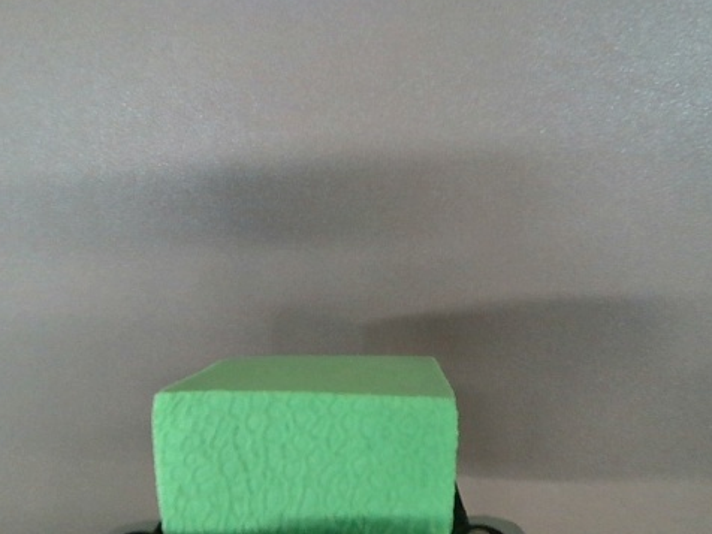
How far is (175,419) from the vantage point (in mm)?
110

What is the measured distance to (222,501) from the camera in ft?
0.365

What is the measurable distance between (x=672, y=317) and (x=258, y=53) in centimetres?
16.5

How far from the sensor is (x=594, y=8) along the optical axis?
0.570ft

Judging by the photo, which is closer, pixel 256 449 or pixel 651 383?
pixel 256 449

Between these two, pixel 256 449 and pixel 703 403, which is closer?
pixel 256 449

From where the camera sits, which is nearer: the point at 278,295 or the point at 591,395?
the point at 591,395

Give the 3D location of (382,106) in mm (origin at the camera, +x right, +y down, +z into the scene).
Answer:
(9, -54, 195)

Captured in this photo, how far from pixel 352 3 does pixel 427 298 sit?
10.2cm

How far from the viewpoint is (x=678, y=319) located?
0.609 ft

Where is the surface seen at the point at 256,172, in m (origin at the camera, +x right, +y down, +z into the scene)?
(-0.036, -0.034, 0.211)

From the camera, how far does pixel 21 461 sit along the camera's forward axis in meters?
0.269

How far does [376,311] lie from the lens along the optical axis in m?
0.211

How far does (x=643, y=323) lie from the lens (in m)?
0.189

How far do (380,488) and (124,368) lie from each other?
16.9 cm

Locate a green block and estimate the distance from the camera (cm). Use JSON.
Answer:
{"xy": [307, 456], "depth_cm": 10.9}

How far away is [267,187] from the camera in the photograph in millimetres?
211

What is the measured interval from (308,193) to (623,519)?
0.533 ft
